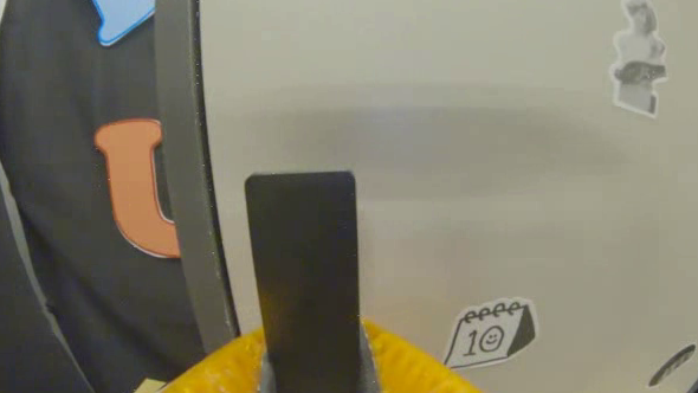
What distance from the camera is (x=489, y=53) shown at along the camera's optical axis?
0.138m

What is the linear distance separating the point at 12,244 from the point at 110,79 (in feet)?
1.750

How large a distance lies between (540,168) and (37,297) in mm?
1098

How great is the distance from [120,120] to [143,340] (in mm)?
596

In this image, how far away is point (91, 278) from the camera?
2.467ft

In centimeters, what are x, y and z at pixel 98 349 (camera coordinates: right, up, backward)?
(-64.3, -47.2, -78.9)

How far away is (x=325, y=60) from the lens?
0.137 metres

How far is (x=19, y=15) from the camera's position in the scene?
624 mm

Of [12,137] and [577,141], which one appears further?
[12,137]

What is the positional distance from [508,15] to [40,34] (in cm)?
104.3

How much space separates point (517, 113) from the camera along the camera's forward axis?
0.469 feet

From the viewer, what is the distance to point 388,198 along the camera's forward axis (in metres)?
0.150

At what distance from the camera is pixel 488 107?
142mm

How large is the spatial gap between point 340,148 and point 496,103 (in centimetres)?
6.6

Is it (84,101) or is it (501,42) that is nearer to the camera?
(501,42)

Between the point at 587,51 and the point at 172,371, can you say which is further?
the point at 172,371

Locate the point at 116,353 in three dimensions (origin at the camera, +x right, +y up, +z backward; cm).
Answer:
(-58.4, -47.2, -79.0)

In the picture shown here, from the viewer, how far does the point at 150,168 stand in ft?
2.393

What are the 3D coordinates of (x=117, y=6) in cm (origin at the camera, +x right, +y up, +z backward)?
(-52.8, 51.2, -68.2)

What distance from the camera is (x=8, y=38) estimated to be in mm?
627
